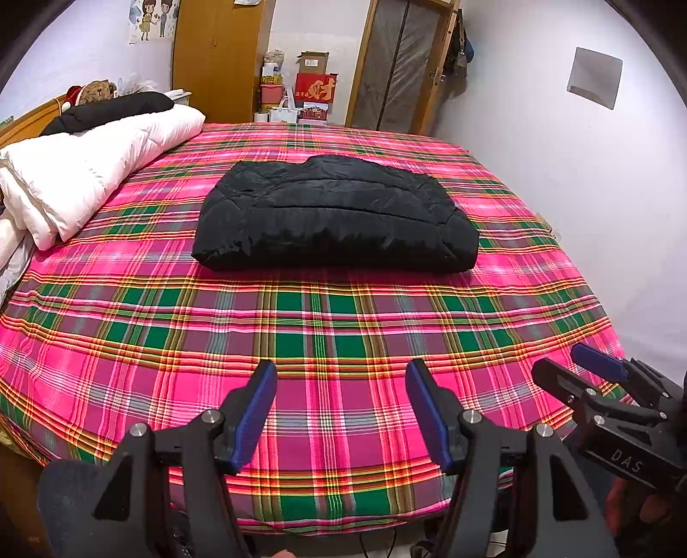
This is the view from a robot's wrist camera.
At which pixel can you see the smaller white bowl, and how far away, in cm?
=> Not in the image.
Which is the more distant of the black puffy jacket at (339,215) and point (543,372)?
=> The black puffy jacket at (339,215).
